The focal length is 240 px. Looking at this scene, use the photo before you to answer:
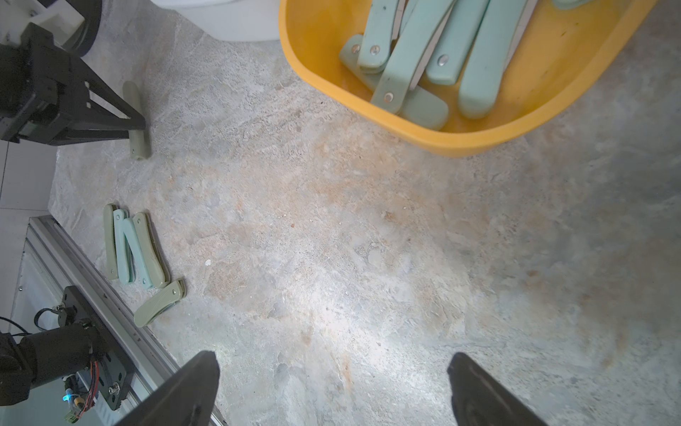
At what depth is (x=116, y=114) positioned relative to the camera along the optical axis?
33.5 centimetres

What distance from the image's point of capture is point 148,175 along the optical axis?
32.7 centimetres

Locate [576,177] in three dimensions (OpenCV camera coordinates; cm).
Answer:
(14.5, -2.6, 14.1)

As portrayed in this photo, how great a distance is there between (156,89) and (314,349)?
0.367 meters

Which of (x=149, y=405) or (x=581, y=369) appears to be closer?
(x=149, y=405)

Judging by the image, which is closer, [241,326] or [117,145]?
[241,326]

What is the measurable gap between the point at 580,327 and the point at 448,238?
84mm

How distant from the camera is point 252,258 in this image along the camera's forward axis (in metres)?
0.247

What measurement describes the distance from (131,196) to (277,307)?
0.935ft

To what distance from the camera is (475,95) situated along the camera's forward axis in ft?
0.487

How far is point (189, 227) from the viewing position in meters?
0.290

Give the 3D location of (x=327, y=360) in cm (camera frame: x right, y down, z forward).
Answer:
(-0.2, 11.1, 20.9)

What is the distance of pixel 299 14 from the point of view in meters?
0.155

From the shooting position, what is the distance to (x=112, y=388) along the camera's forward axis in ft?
1.092

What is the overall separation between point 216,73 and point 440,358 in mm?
341

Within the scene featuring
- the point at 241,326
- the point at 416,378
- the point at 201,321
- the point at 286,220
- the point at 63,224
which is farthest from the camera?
the point at 63,224

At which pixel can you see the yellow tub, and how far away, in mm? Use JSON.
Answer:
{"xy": [460, 146], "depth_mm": 106}

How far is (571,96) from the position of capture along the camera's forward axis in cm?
9.1
